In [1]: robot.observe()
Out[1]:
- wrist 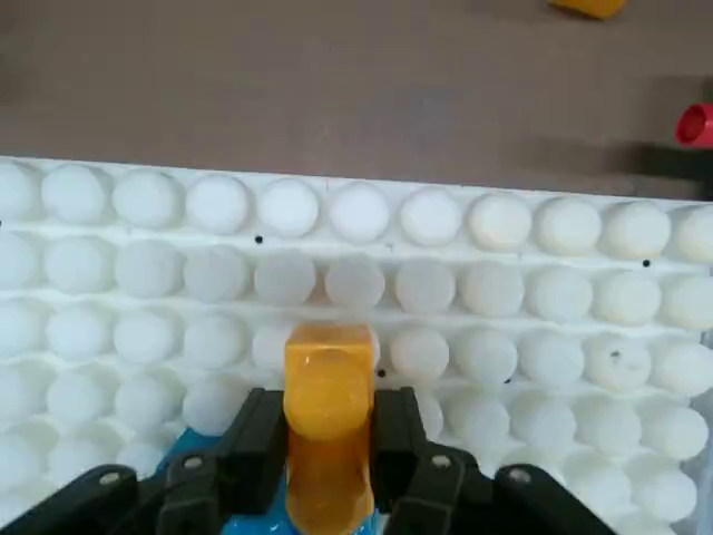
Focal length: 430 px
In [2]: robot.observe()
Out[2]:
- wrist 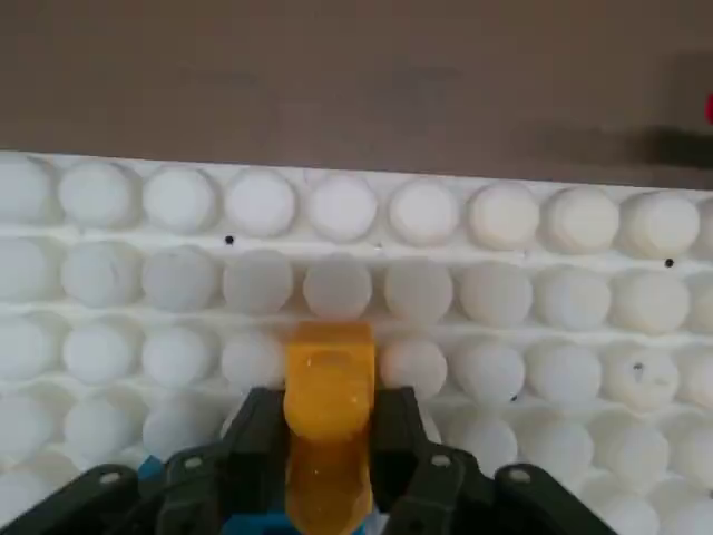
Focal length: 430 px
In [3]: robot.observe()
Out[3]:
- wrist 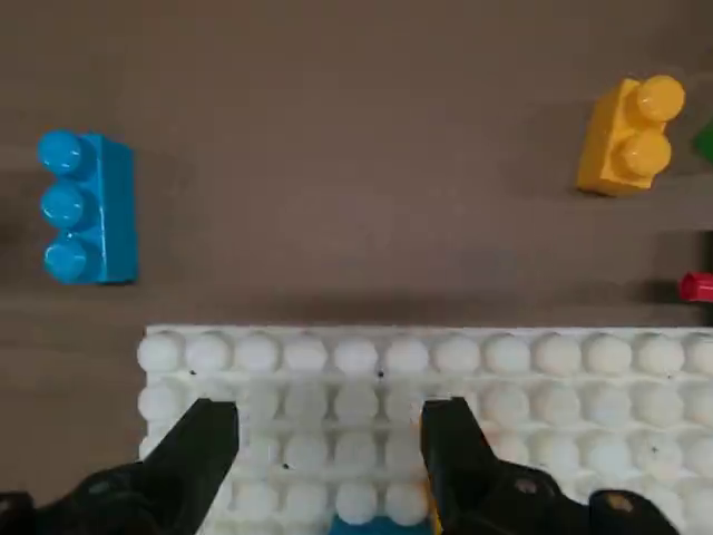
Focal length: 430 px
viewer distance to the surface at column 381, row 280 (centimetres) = 30.4
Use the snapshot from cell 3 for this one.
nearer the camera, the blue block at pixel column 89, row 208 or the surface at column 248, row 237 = blue block at pixel column 89, row 208
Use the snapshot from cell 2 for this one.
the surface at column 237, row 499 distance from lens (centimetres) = 10.6
